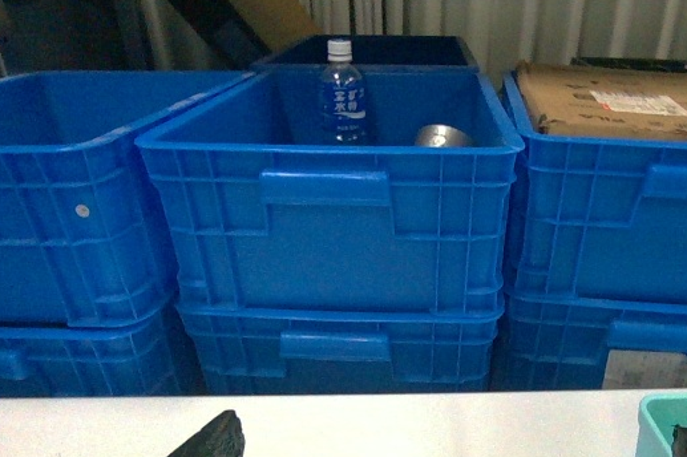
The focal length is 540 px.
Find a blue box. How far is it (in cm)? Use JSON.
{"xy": [285, 219], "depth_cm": 45.6}
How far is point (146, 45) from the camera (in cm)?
102.3
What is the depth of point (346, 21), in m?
1.728
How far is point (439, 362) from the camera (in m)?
0.532
